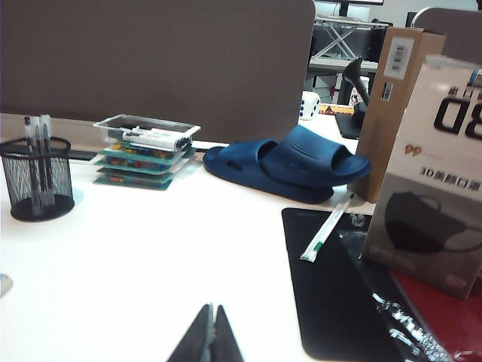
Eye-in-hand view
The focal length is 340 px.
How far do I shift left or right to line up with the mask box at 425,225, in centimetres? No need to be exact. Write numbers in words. right: twenty-one centimetres
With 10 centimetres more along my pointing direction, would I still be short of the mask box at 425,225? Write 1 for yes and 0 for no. 1
